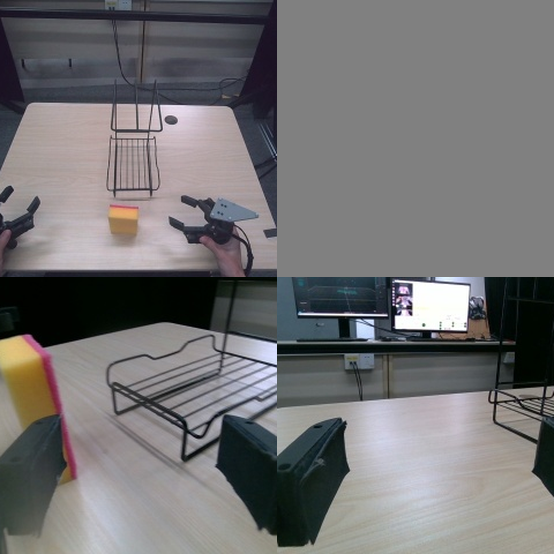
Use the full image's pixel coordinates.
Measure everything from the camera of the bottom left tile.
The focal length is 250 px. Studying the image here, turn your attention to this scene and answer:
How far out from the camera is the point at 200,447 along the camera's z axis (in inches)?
9.60

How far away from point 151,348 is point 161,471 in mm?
353

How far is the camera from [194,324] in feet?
4.33

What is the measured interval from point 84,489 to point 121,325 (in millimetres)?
1014

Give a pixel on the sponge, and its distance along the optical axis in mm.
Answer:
(25,387), 153 mm

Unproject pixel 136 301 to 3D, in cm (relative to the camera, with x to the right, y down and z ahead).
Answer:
(-0.9, -49.7, 109.4)

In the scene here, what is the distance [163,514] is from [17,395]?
128 mm

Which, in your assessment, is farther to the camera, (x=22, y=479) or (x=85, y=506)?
(x=85, y=506)

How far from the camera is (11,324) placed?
343 mm

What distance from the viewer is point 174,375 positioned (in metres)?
0.39

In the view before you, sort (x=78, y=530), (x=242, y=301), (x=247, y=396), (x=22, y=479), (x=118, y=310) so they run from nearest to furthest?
(x=22, y=479), (x=78, y=530), (x=247, y=396), (x=118, y=310), (x=242, y=301)

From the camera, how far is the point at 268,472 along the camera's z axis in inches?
2.88

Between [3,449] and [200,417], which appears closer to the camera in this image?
[3,449]

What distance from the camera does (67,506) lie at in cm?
18.8

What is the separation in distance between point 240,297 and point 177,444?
142.2 centimetres

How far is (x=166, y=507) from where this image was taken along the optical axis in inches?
7.32

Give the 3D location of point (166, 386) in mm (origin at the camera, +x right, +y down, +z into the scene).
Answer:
(40, -42, 364)

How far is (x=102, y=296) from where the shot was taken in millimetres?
995
